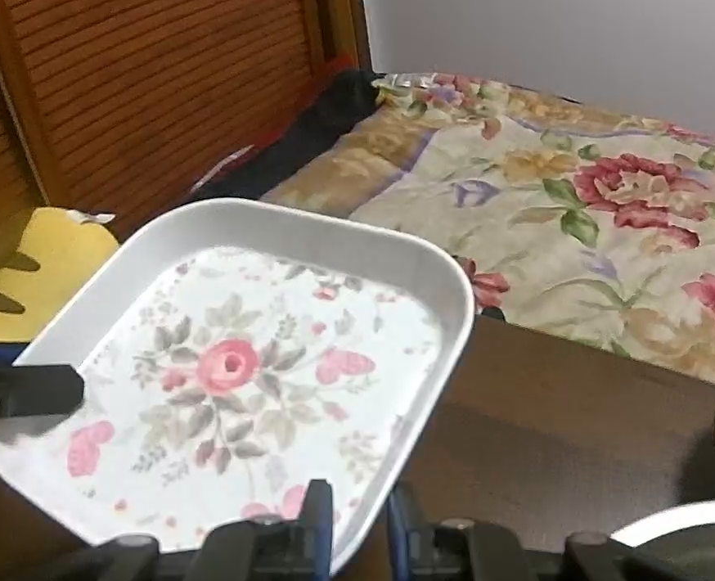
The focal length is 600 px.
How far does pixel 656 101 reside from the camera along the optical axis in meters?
1.814

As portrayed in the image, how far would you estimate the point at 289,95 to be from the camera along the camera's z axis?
4.185 ft

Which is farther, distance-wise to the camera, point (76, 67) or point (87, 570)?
point (76, 67)

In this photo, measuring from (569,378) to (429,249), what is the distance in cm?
18.2

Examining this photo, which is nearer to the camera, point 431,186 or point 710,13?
point 431,186

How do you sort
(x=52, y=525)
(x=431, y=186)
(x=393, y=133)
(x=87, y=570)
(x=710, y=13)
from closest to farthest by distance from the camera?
(x=87, y=570), (x=52, y=525), (x=431, y=186), (x=393, y=133), (x=710, y=13)

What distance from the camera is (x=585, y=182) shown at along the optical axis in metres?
1.051

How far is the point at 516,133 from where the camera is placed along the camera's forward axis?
4.036ft

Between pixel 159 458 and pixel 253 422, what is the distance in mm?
32

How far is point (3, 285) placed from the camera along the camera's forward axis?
0.693 meters

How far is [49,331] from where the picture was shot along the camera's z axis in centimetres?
19.9

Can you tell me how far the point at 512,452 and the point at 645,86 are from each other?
1917 millimetres

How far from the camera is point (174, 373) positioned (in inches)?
7.81

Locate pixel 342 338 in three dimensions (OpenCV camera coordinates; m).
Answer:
(-0.005, 0.016, 0.199)

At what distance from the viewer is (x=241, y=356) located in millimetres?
200

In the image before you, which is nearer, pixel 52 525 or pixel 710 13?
pixel 52 525

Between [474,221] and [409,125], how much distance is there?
35.1cm

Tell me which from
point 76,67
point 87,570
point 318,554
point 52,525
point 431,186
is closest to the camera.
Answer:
point 87,570

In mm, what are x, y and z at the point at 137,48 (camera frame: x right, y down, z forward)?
(-365, -412, 913)

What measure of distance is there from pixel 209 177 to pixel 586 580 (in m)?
1.129

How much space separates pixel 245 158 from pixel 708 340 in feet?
2.832

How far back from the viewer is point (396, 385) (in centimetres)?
18.4

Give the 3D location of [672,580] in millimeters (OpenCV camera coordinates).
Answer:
(46, 40, 71)
